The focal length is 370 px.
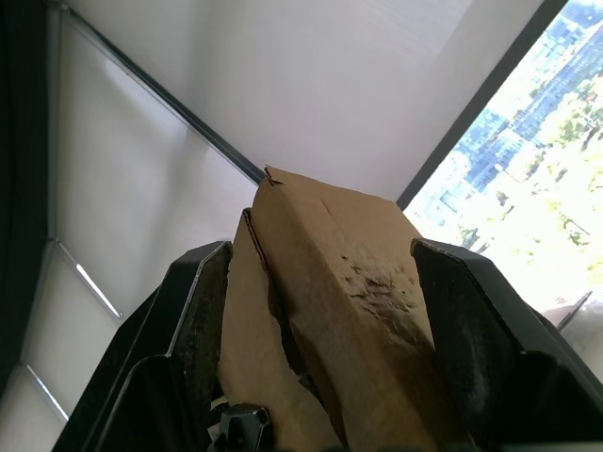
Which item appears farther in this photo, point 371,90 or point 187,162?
point 187,162

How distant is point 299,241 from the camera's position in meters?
0.104

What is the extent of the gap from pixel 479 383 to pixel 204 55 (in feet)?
2.799

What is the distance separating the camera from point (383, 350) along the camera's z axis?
3.26 inches

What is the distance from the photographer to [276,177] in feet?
0.413

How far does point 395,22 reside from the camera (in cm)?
56.3

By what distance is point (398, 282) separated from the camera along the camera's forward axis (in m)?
0.108

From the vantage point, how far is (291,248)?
4.21 inches

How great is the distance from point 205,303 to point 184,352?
0.045 feet

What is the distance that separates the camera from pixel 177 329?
6.5 centimetres

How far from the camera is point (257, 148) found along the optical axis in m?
0.802

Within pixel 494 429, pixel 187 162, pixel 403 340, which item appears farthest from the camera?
pixel 187 162

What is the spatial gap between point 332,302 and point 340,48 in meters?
0.625

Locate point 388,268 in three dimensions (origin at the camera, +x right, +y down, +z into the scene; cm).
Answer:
(2.7, 1.4, 11.2)

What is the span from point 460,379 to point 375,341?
19mm

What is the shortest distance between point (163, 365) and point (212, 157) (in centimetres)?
84.4

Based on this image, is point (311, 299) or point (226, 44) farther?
point (226, 44)

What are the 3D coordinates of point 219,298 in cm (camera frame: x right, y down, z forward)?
(-1.9, 1.8, 8.7)

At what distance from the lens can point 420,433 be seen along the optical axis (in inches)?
2.83

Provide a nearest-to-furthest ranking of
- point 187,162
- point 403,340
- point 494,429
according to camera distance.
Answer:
point 494,429, point 403,340, point 187,162

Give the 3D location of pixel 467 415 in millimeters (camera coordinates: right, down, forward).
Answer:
(33, 38, 71)

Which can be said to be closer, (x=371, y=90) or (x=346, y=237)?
(x=346, y=237)

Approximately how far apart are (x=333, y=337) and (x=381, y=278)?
24 millimetres
